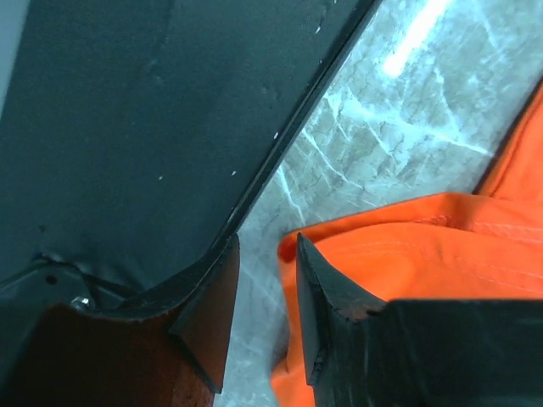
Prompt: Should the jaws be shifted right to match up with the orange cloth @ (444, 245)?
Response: yes

